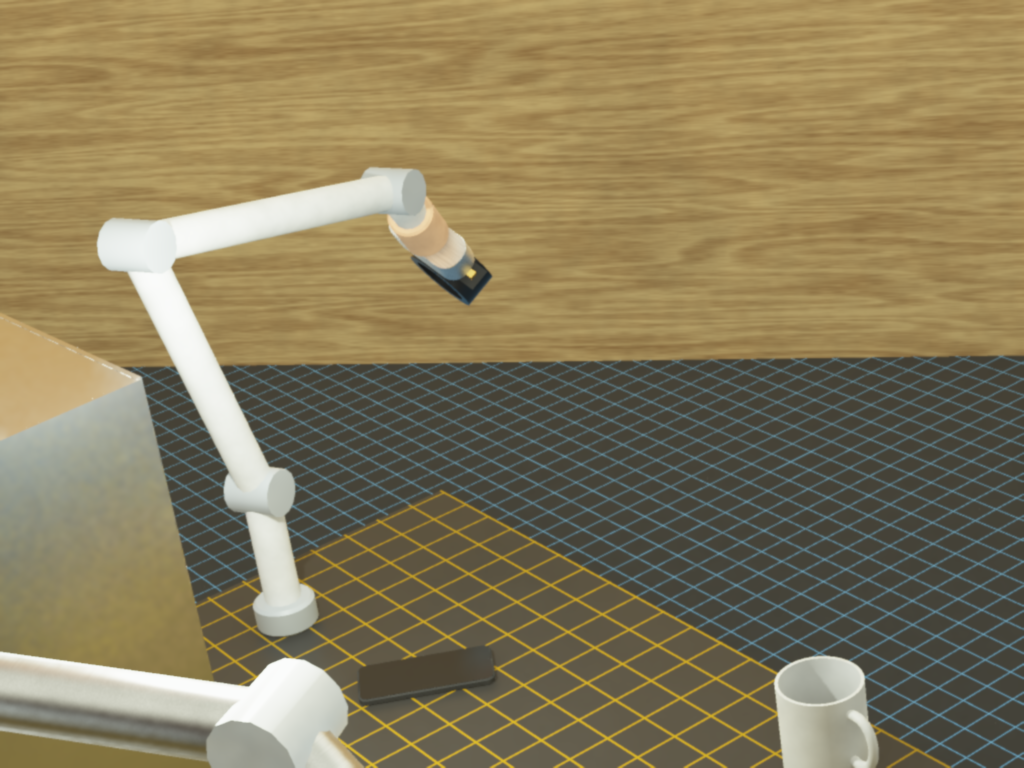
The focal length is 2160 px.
What's the z-distance of the phone at pixel x=425, y=675 from the camera? I need it in meters.
2.40
What's the distance to the mug at pixel x=824, y=715 from the camera position? I need it in meters.
2.09
9 meters: is the point at x=247, y=570 farther than that from the camera? (yes/no)
no
Is it the case that the point at x=723, y=381 lies farther from the camera than the point at x=510, y=758? (yes/no)
yes
For this image, is the camera closer to the point at x=15, y=671 or not, when compared with the point at x=126, y=390? (yes/no)
yes
Say the depth of the point at x=858, y=715. I need it in meters.
2.08
Tell me the distance between the point at x=510, y=758 and the phone at pixel x=425, y=675. I need it in meters.
0.19
